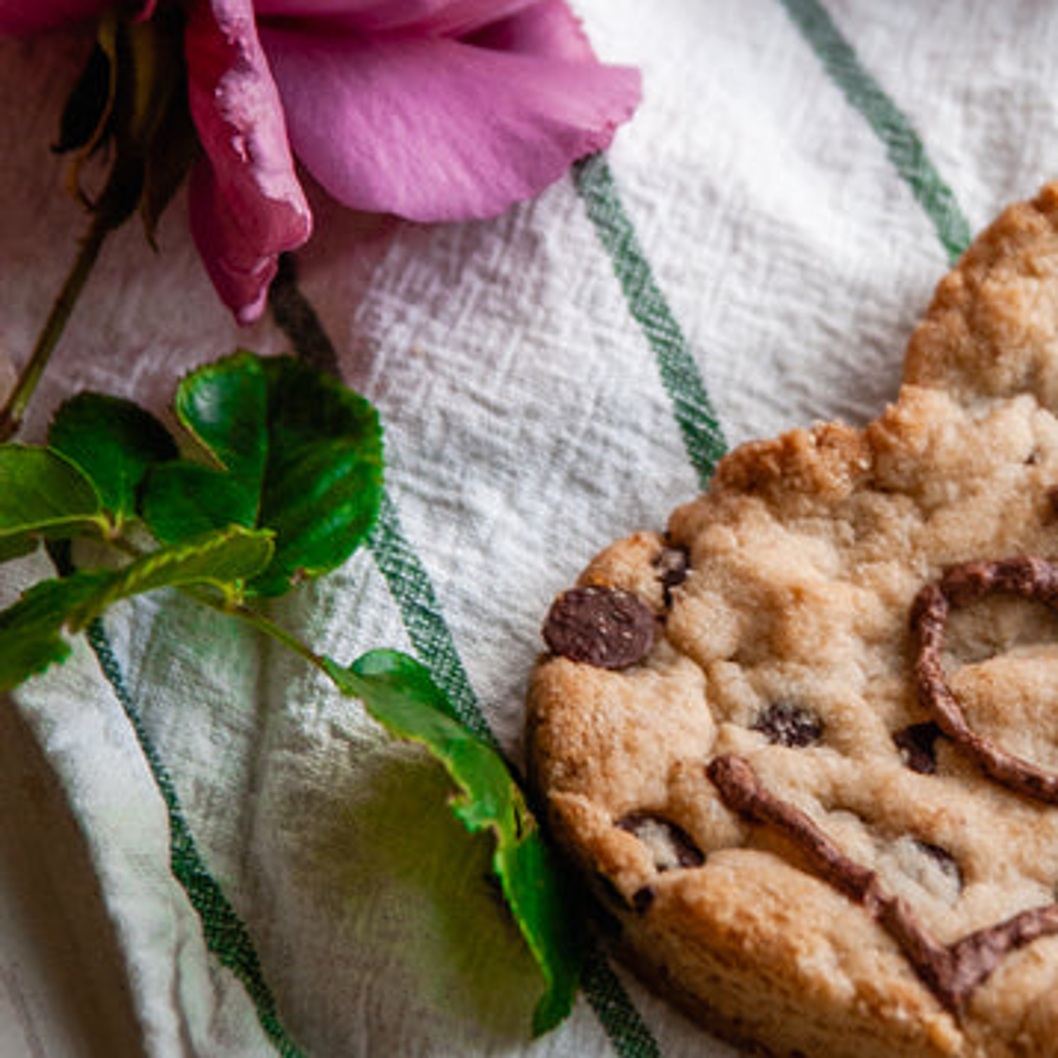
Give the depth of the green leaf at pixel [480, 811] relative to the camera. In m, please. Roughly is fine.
About 0.40 m
